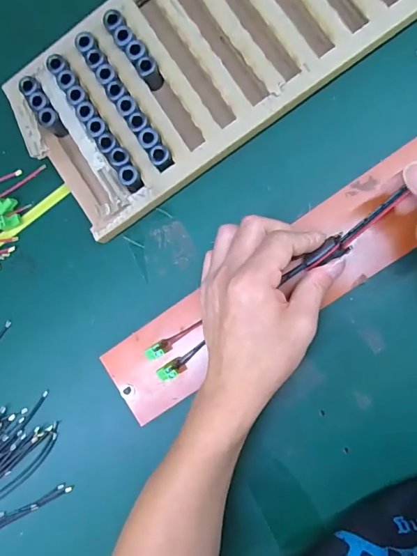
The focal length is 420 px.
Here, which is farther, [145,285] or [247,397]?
[145,285]

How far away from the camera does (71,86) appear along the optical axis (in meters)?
0.366

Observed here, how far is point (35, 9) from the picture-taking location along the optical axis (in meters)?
0.447

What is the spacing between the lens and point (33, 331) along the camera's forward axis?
401 mm

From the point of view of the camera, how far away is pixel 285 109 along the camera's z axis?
0.342 metres

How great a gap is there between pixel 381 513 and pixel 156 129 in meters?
0.349

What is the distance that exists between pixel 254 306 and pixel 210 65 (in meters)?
0.213

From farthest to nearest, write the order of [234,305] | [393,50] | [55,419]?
[55,419] → [393,50] → [234,305]

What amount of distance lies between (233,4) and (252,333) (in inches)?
11.45

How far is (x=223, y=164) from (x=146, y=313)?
15.1 cm

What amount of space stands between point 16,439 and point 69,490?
69 mm

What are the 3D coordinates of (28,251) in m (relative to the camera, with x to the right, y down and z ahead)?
(-0.173, -0.026, 0.405)

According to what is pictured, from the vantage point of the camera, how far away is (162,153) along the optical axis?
0.350m

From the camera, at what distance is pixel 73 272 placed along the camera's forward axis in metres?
0.394

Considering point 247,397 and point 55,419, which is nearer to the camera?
point 247,397

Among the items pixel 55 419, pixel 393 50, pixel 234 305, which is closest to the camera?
pixel 234 305

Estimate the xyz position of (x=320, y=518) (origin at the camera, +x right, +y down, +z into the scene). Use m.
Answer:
(0.092, 0.199, 0.346)

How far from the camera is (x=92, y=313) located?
0.393 metres

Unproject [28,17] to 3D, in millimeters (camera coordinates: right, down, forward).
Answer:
(-188, -274, 440)

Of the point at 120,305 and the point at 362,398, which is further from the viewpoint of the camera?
the point at 120,305

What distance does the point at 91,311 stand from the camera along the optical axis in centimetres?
39.3

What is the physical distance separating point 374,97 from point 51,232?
0.314 m

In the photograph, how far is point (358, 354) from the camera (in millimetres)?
349
